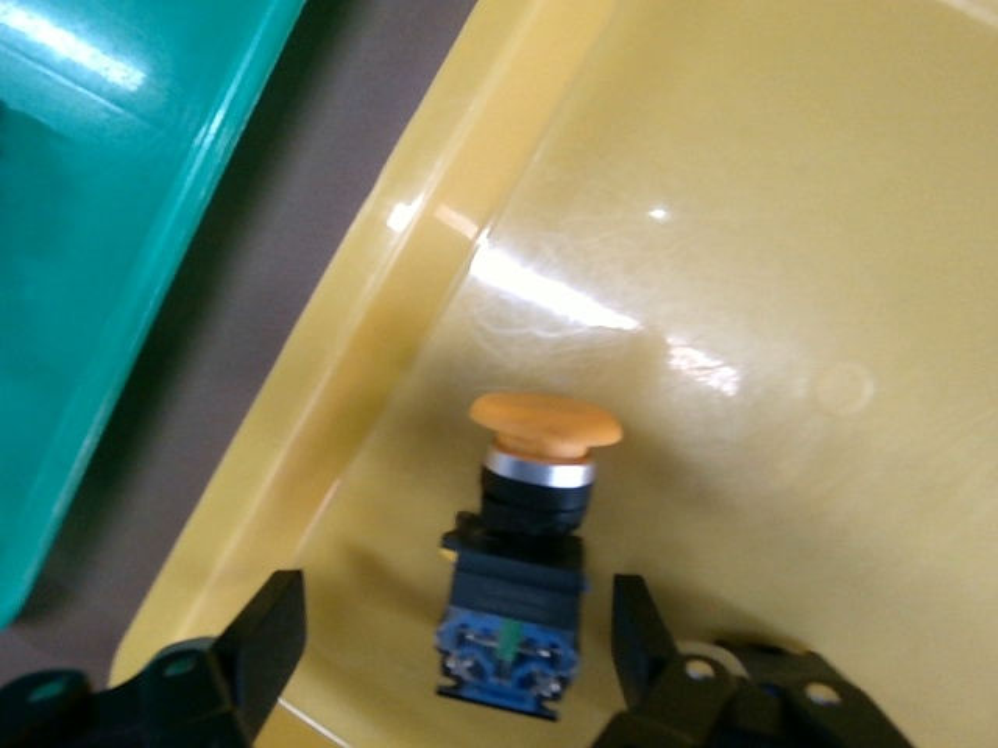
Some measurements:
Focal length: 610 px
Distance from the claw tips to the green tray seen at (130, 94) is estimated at 18.3cm.
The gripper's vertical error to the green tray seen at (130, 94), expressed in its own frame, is 14.4cm up.
